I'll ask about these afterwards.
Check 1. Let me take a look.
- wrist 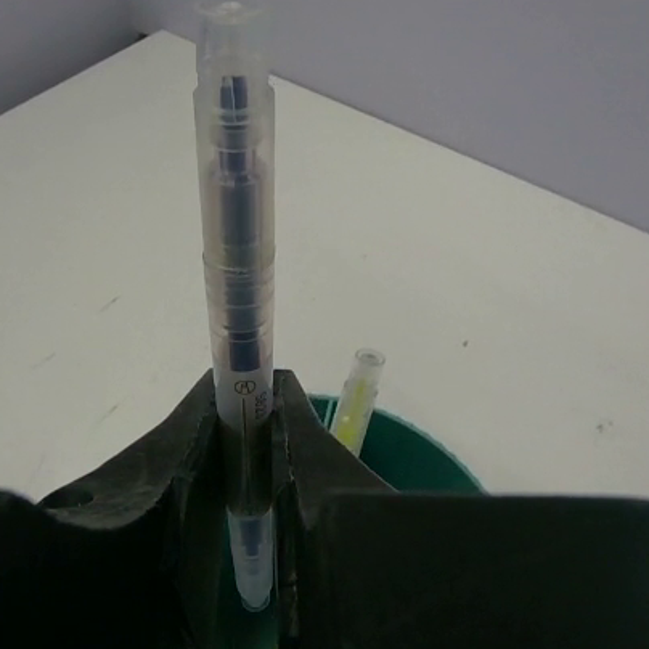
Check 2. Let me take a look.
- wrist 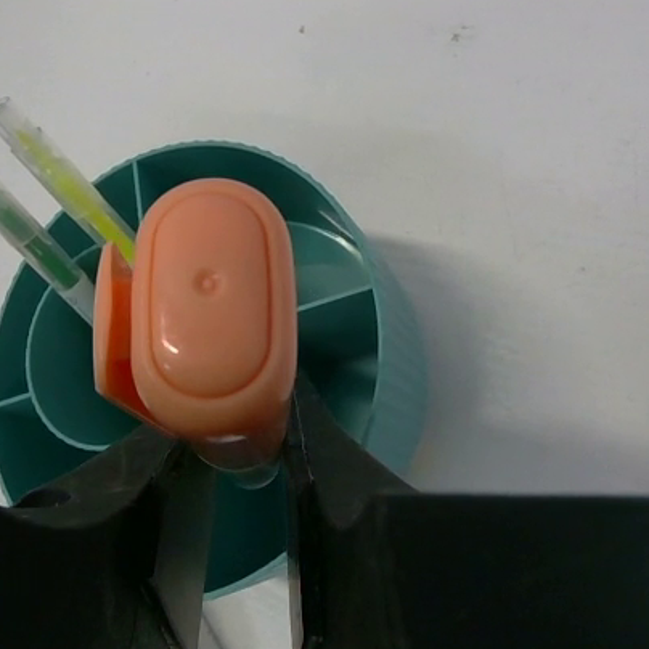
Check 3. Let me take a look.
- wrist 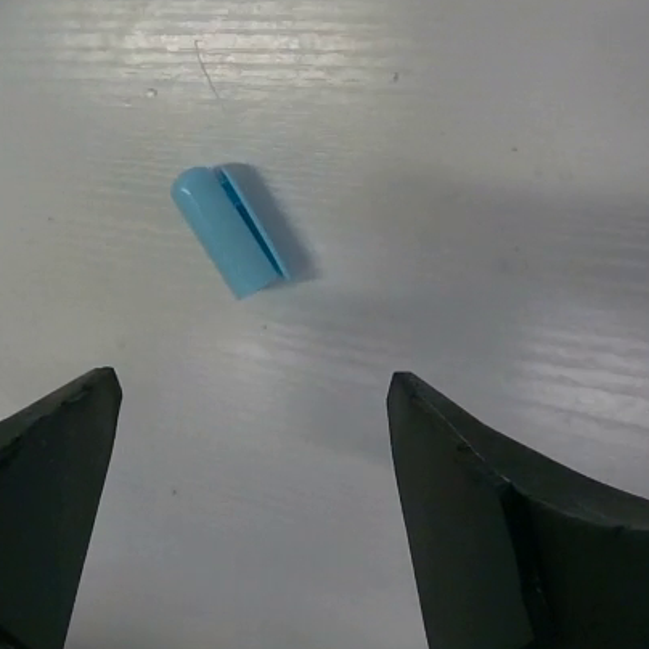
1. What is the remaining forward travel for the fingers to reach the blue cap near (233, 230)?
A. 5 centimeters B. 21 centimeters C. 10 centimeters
A
